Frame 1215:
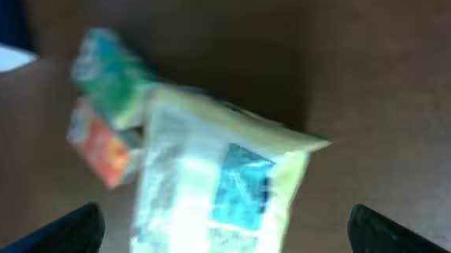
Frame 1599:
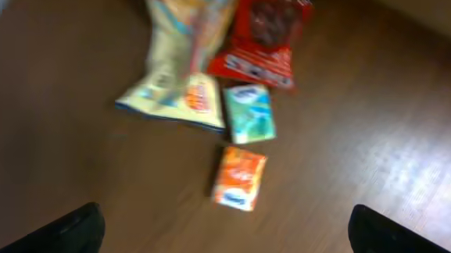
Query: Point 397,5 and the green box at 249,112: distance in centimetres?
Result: Somewhere around 25.6 centimetres.
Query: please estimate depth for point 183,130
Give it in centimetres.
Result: It's about 34.6 centimetres away.
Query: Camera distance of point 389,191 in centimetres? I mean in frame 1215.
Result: Approximately 16.0 centimetres.
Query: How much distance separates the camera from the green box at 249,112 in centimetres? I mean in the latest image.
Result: 33.4 centimetres.
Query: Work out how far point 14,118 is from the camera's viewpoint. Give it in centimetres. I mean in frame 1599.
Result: It's roughly 35.3 centimetres from the lens.
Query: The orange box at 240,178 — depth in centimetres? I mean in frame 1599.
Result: About 33.2 centimetres from the camera.
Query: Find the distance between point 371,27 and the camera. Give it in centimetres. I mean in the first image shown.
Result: That's 15.0 centimetres.
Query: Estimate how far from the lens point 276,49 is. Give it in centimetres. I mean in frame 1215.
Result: Roughly 17.8 centimetres from the viewpoint.
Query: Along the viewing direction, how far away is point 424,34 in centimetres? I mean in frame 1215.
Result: Point 424,34 sits about 13.9 centimetres away.
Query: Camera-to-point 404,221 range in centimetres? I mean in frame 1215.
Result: 15.8 centimetres.
